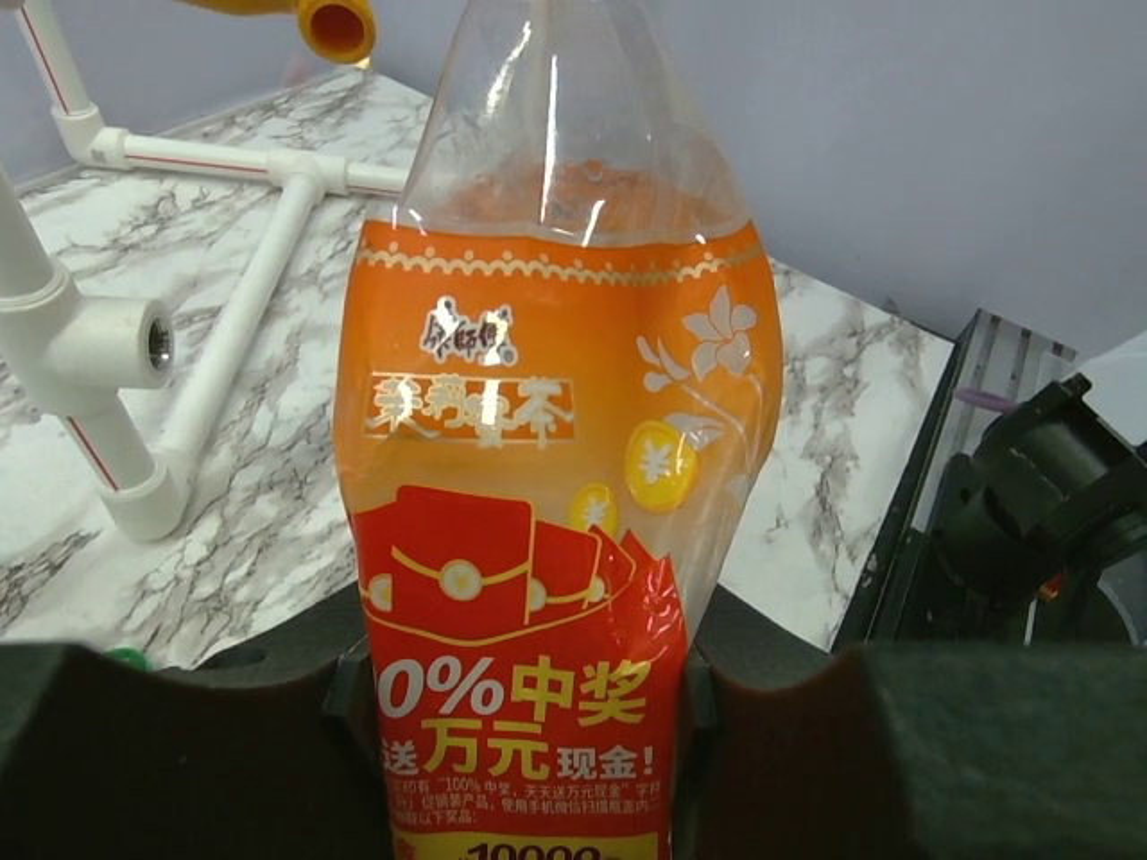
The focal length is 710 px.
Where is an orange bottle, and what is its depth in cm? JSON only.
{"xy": [536, 466], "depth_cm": 7.2}
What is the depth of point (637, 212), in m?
0.08
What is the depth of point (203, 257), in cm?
55.3
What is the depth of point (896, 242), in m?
0.66
